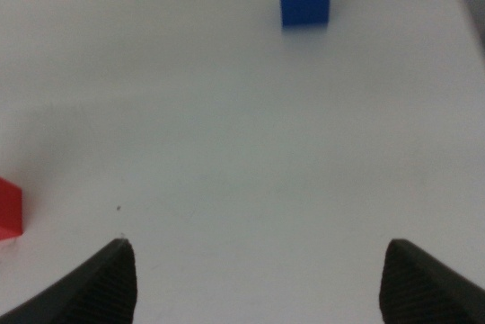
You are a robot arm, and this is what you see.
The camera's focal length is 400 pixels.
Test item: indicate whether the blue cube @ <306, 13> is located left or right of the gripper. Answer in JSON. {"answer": "right"}
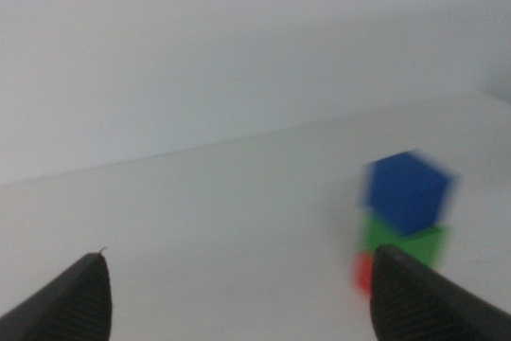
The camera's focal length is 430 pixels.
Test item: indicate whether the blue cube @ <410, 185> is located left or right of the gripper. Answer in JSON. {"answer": "right"}
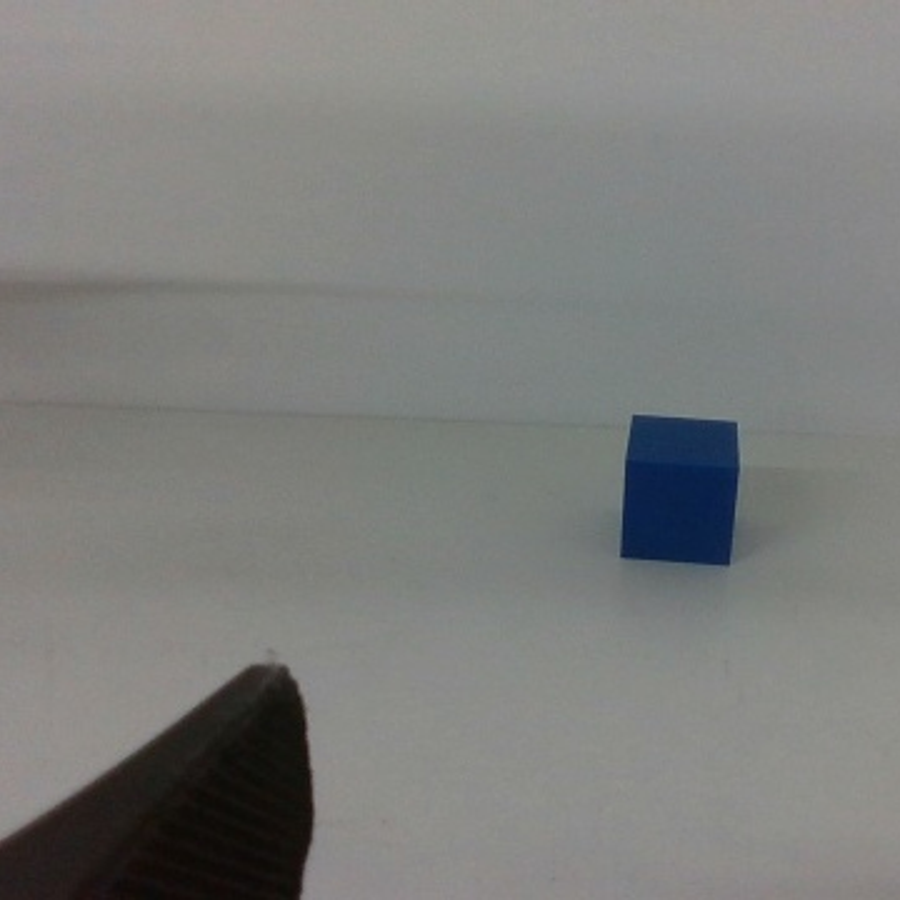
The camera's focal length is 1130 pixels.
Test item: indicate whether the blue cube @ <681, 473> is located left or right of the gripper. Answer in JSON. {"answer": "right"}
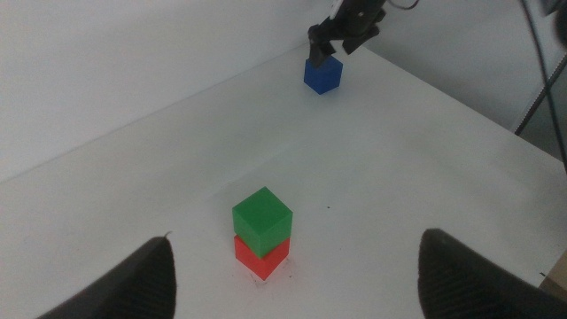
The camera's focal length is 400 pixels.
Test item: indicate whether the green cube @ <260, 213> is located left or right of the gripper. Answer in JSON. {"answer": "left"}
